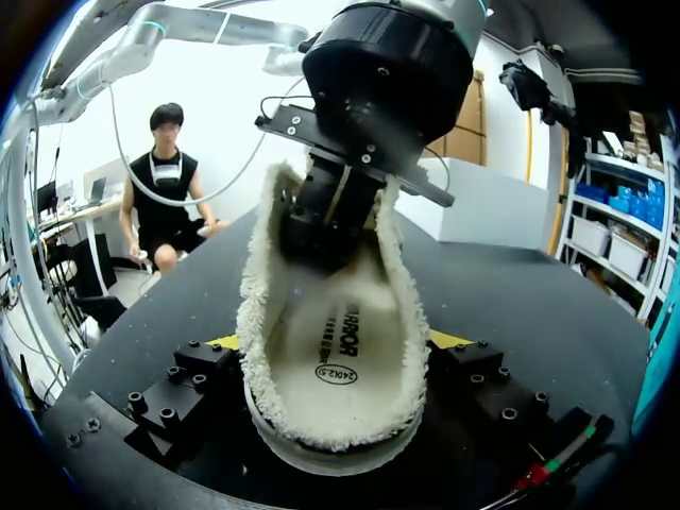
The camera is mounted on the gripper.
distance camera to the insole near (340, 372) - 8.5 cm.
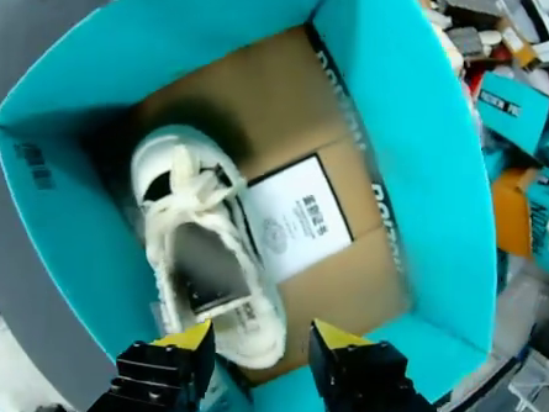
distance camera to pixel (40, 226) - 11.7 cm.
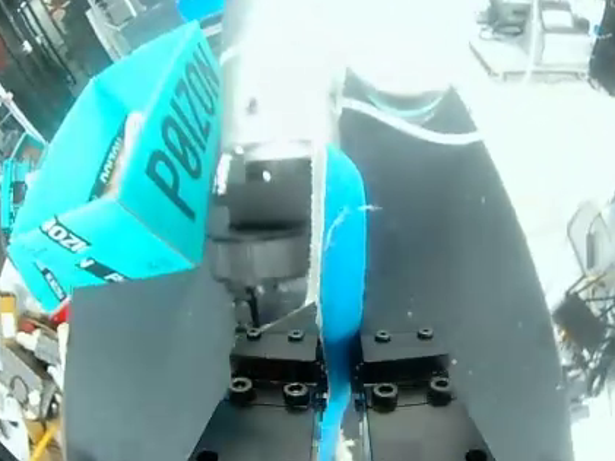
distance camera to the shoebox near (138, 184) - 27.9 cm.
